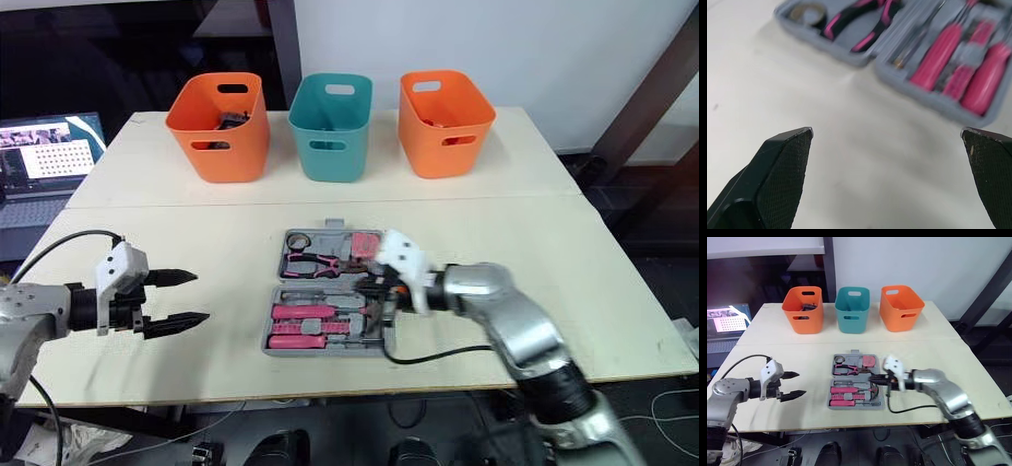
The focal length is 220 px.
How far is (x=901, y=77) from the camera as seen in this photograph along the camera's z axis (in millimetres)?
205

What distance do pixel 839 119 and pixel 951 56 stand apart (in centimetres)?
13.3

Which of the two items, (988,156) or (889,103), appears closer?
(988,156)

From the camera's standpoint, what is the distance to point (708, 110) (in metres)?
0.208

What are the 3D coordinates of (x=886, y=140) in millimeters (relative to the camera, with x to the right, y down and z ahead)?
(24, 23, 194)

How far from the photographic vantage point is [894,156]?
18.7cm

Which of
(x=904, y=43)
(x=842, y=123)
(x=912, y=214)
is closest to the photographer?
(x=912, y=214)

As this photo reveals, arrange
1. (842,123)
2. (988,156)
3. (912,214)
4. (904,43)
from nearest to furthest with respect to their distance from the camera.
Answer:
(988,156) < (912,214) < (842,123) < (904,43)

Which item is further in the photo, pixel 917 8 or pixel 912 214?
pixel 917 8

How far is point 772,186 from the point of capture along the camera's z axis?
0.063 metres

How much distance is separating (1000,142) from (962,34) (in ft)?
0.669

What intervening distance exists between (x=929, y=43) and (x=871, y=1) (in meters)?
0.086

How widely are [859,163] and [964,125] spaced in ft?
0.339

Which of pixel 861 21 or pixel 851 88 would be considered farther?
pixel 861 21

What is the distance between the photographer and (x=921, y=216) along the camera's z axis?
0.164m

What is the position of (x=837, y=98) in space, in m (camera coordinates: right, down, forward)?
(-0.021, -0.016, 0.213)

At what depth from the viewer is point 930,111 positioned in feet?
0.683

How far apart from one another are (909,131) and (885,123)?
2.3 cm

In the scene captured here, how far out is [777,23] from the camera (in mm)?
260

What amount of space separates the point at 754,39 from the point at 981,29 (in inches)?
10.02

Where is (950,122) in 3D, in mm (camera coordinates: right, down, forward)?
(86, 7, 203)

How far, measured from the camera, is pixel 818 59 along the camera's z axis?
23.5 centimetres

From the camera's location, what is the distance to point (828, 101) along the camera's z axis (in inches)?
8.33
